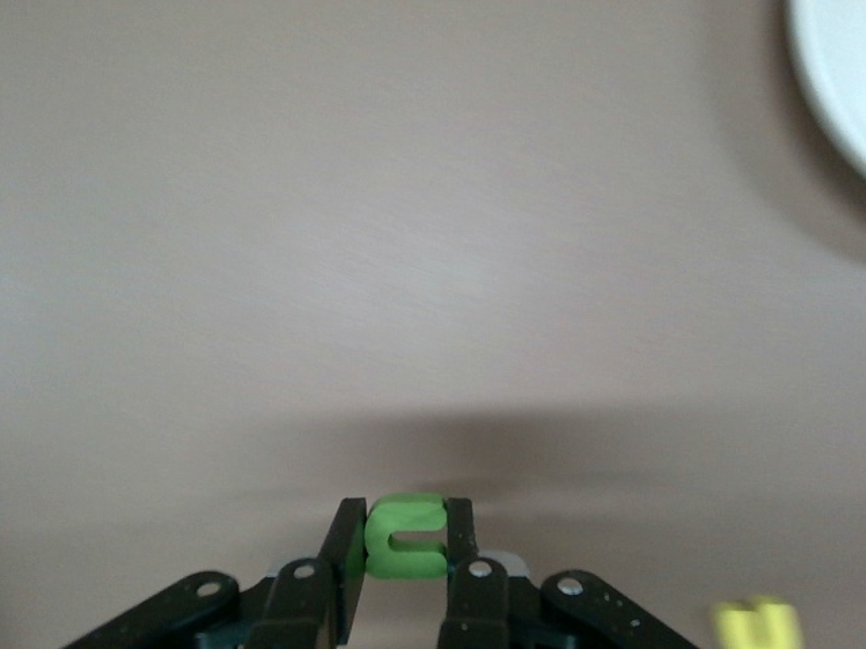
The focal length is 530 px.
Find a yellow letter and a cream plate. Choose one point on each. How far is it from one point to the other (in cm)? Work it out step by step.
Yellow letter: pixel (759, 625), depth: about 20.6 cm
Cream plate: pixel (834, 68), depth: about 20.3 cm
Difference across the image: about 22.1 cm
Depth difference = 20.6 - 20.3 = 0.3 cm
Straight-line distance = sqrt(difference across the image^2 + depth difference^2) = sqrt(22.1^2 + 0.3^2) = 22.1 cm
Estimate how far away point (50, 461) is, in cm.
22.3
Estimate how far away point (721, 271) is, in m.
0.216
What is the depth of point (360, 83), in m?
0.223
